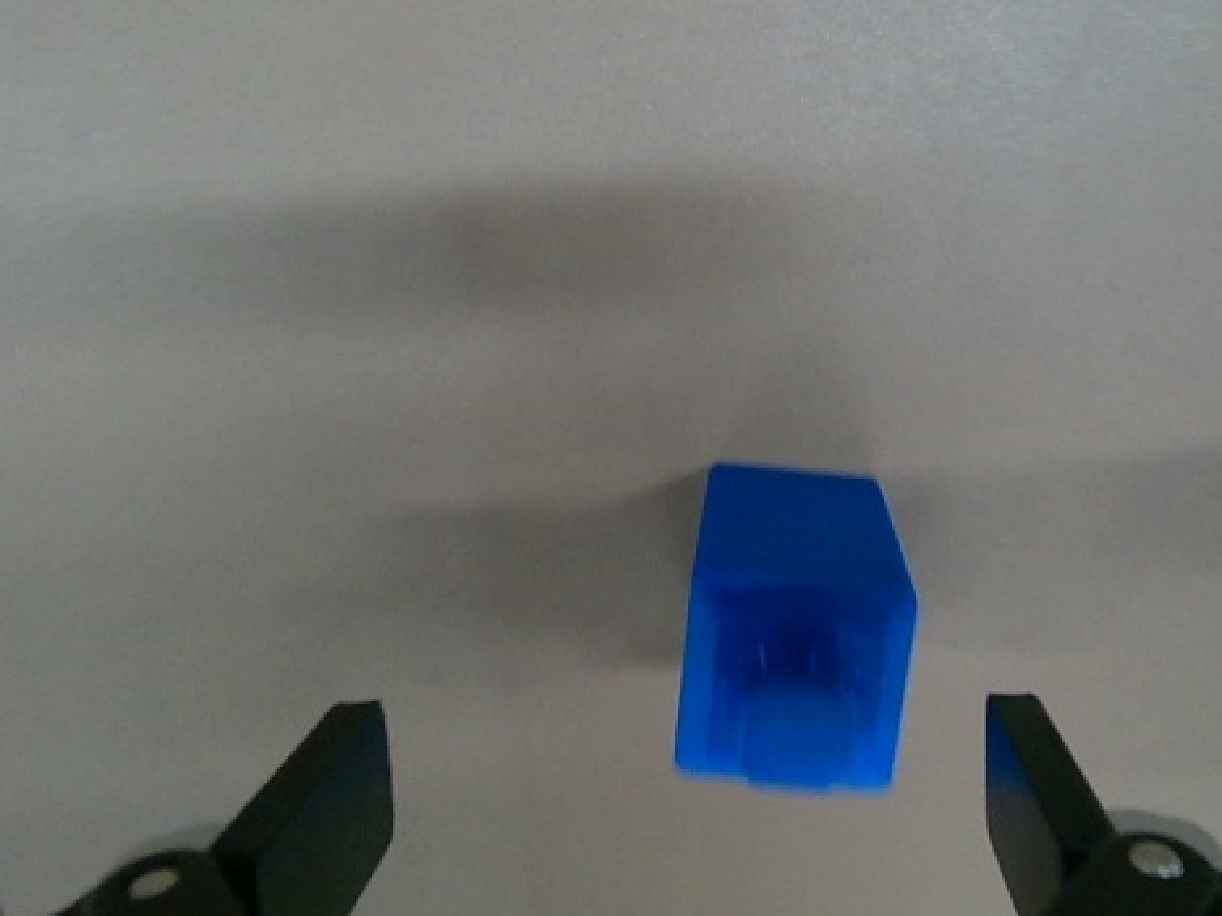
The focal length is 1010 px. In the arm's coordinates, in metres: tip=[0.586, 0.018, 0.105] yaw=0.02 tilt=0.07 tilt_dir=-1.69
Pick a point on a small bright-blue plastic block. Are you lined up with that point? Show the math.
Small bright-blue plastic block: at (804, 603)
Spot straight below the gripper: (714, 568)
Gap right in the image ≈ 0.018 m
Gap up in the image ≈ -0.005 m
Image right, in the arm's axes = (cos(yaw), sin(yaw)) = (cos(0.02), sin(0.02)) = (1.000, 0.020)
Image up, in the arm's axes = (-sin(yaw), cos(yaw)) = (-0.020, 1.000)
Move = gap right × image right + gap up × image up = 0.018 × (1.000, 0.020) + (-0.005) × (-0.020, 1.000) = (0.018, -0.005) m
Target = tip + move = (0.586, 0.018) + (0.018, -0.005) = (0.604, 0.013) m
Distance to move = √(0.018² + (-0.005)²) = 0.019 m
Lined up (within 0.02 m)? 0.019 < 0.02, so yes
